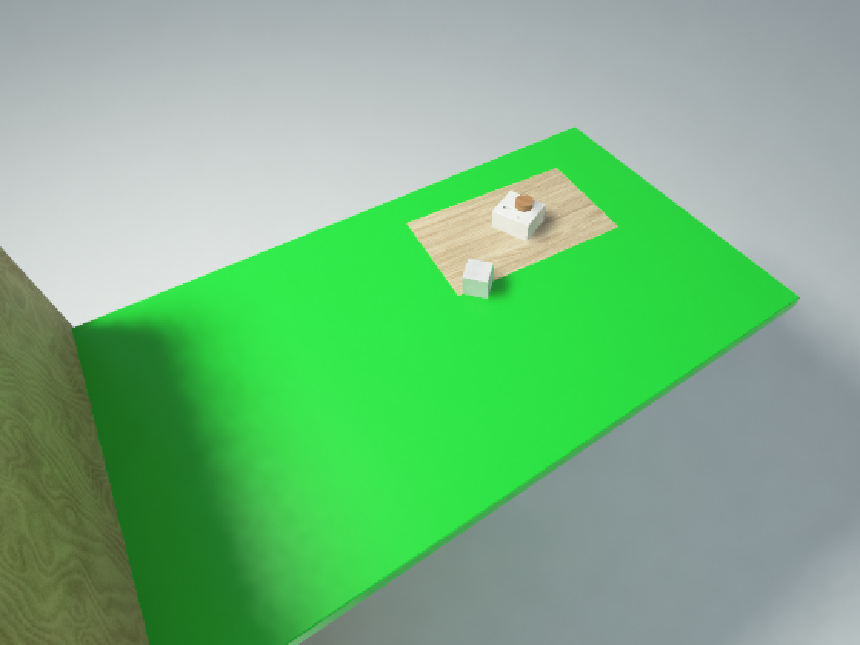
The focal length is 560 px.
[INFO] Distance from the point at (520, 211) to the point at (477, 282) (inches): 8 inches
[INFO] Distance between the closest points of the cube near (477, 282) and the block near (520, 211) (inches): 5 inches
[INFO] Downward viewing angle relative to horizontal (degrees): 53 degrees
